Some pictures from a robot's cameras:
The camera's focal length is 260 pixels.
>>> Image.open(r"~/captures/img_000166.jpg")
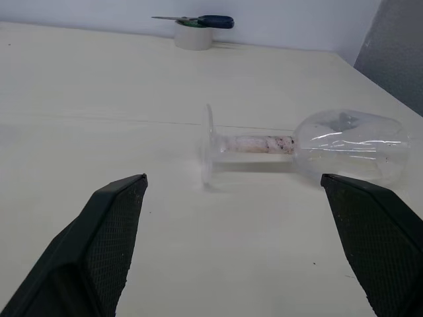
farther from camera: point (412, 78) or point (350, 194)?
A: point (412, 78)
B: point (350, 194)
A

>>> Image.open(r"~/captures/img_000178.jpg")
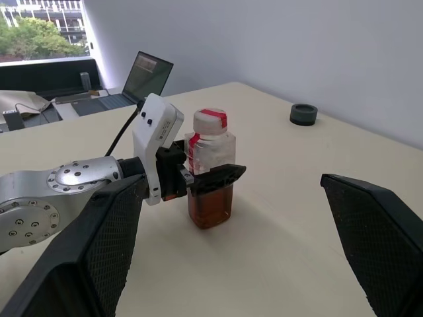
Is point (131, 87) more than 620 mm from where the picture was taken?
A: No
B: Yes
B

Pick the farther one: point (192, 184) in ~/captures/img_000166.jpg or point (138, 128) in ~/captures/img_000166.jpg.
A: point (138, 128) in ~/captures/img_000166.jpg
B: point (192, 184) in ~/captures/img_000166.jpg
A

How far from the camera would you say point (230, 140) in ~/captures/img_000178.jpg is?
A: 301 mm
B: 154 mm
A

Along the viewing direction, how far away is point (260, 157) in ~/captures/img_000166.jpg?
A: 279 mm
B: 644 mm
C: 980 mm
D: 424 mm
A

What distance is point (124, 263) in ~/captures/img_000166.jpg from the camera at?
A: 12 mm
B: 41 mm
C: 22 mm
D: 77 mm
D

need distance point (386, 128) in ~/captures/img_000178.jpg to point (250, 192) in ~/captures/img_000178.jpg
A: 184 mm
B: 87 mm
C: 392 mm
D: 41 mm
C

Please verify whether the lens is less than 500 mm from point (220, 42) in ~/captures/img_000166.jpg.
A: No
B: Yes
A

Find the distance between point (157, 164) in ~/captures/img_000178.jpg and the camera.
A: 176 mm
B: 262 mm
B

